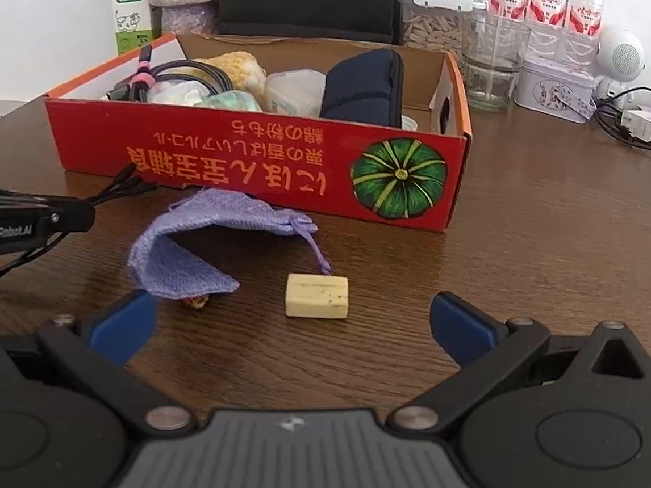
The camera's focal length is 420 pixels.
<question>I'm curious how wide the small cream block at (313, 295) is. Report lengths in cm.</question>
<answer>Close to 2 cm.</answer>
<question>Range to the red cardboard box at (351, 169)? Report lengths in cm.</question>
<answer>26 cm.</answer>
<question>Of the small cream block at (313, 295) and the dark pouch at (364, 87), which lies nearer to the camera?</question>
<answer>It looks like the small cream block is nearer.</answer>
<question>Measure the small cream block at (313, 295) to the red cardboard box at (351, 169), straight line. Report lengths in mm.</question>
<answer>They're about 88 mm apart.</answer>
